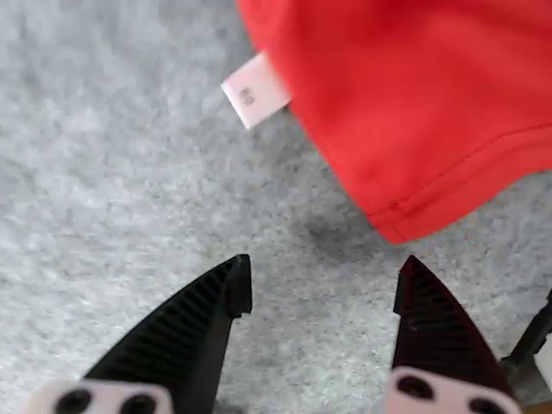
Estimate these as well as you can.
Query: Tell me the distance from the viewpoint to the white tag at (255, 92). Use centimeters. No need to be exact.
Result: Maybe 12 cm.
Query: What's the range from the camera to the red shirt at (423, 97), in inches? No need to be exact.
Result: About 5 in.
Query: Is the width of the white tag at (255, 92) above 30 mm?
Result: No.
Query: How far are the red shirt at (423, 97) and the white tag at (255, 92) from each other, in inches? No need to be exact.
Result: Around 2 in.
